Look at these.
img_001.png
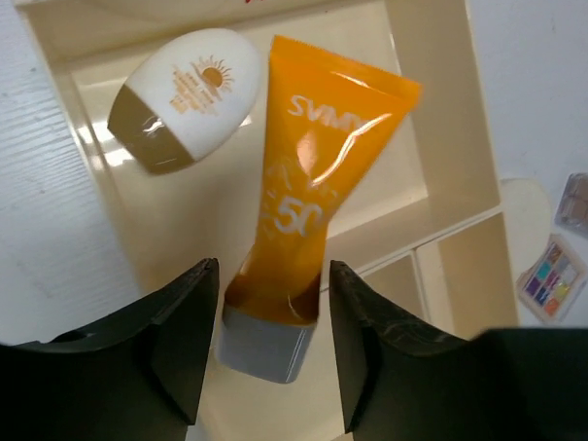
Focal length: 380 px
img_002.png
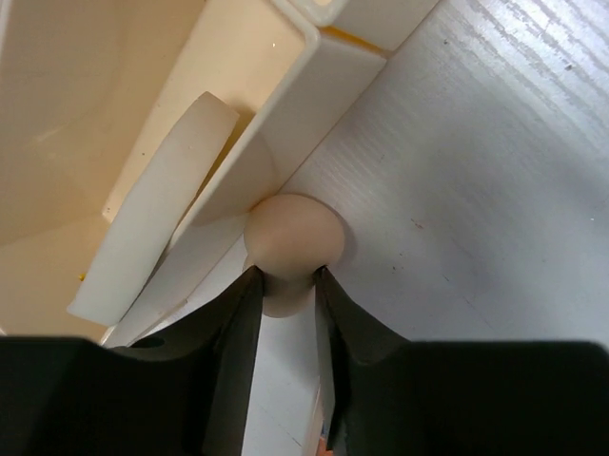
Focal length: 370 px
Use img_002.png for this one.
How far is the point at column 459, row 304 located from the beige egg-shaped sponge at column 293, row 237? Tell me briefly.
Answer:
About 7.2 centimetres apart.
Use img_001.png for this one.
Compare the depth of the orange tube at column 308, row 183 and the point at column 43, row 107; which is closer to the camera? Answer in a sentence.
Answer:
The orange tube at column 308, row 183 is nearer the lens.
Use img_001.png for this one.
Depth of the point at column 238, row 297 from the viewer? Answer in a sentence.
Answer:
It's roughly 13.2 centimetres from the lens.
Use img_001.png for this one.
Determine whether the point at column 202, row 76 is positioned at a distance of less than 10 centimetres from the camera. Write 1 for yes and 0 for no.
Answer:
0
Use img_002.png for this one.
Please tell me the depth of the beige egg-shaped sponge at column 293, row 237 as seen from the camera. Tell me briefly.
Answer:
Around 13.6 centimetres.
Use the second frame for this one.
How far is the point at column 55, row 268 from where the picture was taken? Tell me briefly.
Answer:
About 17.6 centimetres.
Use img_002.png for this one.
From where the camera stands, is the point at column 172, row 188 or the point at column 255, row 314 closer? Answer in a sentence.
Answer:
It's the point at column 172, row 188.
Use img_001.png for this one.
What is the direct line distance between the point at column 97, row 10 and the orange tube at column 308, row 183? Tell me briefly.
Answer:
roughly 13.4 centimetres
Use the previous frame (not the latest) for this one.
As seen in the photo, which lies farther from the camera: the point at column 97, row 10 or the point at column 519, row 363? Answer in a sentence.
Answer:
The point at column 97, row 10 is more distant.
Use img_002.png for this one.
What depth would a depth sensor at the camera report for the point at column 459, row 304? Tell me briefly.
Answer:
Around 14.8 centimetres.
